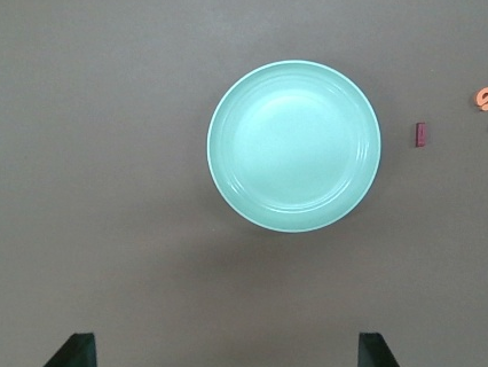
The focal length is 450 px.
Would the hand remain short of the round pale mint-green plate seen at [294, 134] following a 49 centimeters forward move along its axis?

No.

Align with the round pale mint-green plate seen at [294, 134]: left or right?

Right.

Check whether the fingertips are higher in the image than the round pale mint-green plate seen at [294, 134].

No.

